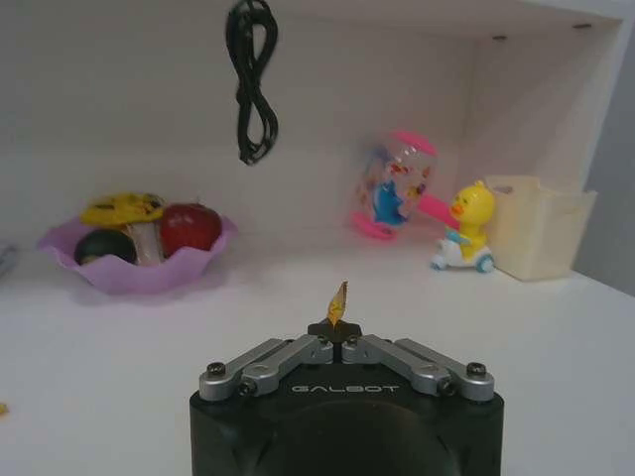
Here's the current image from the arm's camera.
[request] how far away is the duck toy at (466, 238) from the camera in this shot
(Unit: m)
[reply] approx. 0.541 m
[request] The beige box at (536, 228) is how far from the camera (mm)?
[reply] approx. 498 mm
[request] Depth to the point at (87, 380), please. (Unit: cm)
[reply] approx. 30.1 cm
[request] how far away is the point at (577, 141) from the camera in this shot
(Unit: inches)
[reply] approx. 20.5 in
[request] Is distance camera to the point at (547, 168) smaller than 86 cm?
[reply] yes
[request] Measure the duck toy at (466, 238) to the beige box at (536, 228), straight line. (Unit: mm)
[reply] approx. 86 mm
